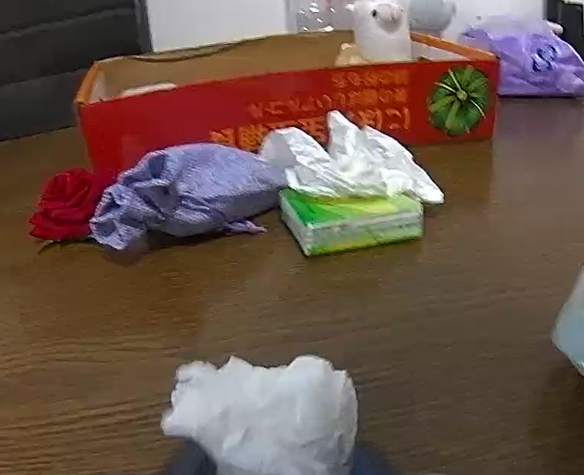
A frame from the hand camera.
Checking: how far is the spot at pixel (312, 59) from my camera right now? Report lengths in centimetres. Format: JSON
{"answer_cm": 59.0}
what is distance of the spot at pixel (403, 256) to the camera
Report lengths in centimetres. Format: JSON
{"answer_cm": 28.4}
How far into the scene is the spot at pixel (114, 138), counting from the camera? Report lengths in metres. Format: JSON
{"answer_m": 0.371}
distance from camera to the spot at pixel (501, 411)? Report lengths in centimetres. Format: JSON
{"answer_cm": 18.3}
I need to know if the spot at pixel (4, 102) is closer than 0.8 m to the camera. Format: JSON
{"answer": true}
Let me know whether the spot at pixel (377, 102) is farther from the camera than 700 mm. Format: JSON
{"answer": false}
